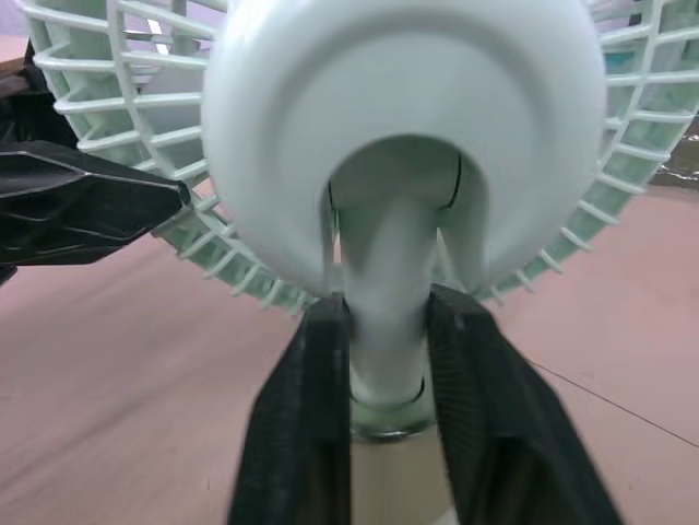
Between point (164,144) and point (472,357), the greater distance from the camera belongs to point (164,144).
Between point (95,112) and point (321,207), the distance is 61mm.
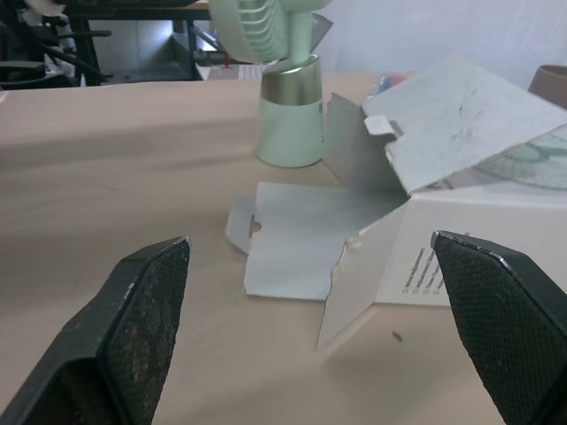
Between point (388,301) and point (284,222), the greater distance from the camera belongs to point (284,222).
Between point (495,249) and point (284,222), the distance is 226mm.
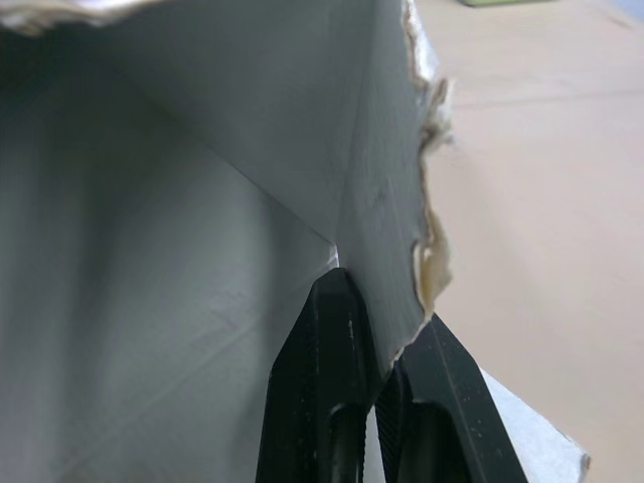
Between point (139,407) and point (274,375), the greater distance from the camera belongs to point (139,407).
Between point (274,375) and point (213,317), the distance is 58mm.
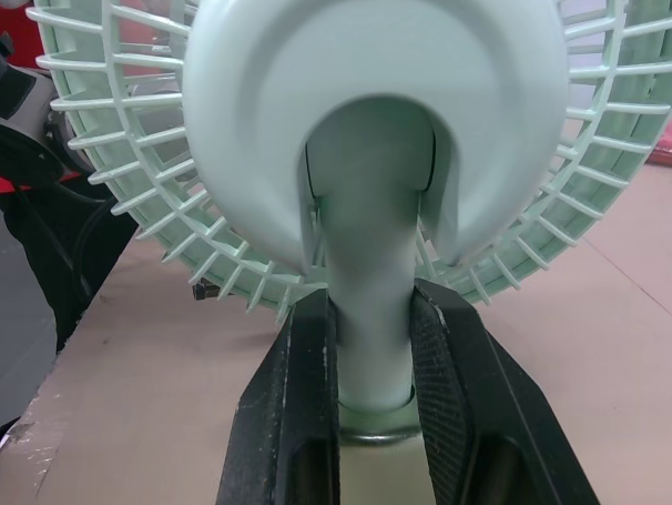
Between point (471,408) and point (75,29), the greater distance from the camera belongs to point (75,29).
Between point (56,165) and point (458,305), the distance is 289mm.
